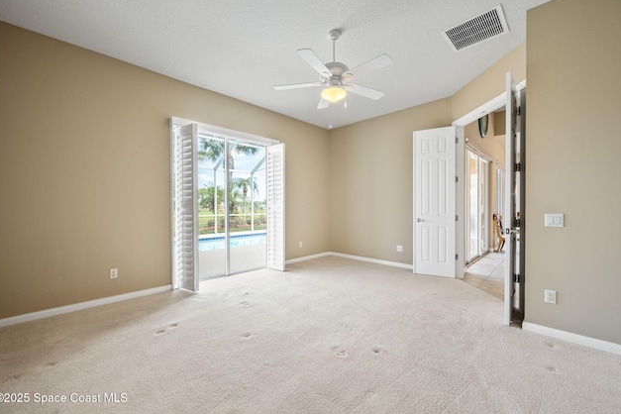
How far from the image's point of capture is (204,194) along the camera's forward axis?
4.80m

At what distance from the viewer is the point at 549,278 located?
98.2 inches

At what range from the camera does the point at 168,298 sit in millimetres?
3548

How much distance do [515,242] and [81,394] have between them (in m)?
3.89

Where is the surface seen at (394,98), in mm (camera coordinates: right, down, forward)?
(1452, -1874, 4601)

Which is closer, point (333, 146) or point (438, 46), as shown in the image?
point (438, 46)

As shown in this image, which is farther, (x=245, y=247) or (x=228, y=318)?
(x=245, y=247)

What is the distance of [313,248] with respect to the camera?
619 centimetres

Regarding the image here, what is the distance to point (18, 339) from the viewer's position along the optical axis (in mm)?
2444

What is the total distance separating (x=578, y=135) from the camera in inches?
91.9

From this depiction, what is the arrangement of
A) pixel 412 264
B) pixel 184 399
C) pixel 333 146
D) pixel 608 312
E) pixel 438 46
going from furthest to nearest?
pixel 333 146, pixel 412 264, pixel 438 46, pixel 608 312, pixel 184 399

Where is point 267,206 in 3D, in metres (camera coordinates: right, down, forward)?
(-0.84, -0.01, 5.24)

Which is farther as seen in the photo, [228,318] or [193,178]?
[193,178]

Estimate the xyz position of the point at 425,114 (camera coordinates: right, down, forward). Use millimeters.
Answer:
(2108, -1702, 4896)

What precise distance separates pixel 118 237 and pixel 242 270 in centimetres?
211

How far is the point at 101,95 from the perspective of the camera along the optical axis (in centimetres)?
328

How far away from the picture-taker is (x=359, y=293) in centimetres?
372

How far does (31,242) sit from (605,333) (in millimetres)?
5512

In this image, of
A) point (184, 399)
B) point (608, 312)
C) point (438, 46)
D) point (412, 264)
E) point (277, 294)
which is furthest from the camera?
point (412, 264)

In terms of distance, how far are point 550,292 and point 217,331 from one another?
3172mm

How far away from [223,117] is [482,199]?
6.16m

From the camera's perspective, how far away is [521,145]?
110 inches

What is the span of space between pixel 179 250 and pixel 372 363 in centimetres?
309
